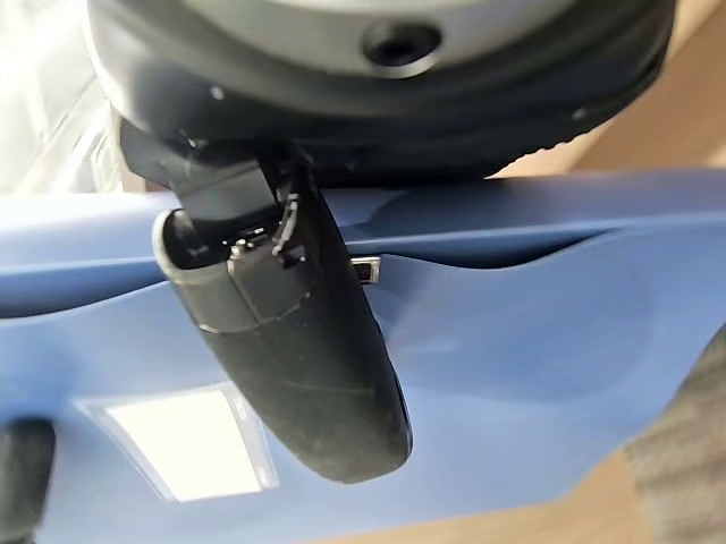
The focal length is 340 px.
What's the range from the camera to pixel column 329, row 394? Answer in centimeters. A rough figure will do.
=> About 7 cm.
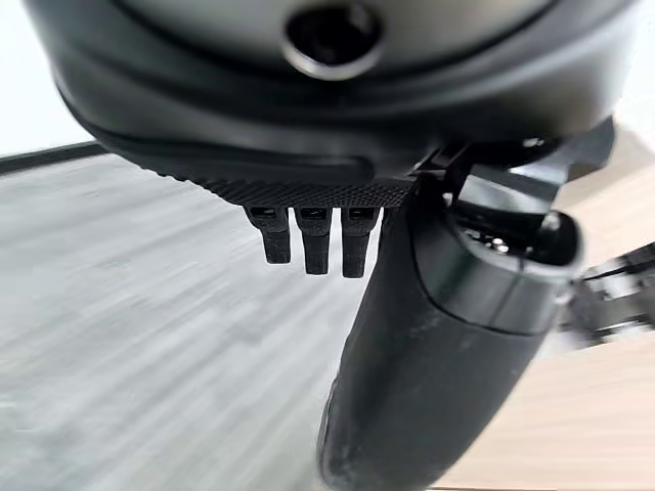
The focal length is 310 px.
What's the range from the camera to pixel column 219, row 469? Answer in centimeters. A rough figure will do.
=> About 56 cm.
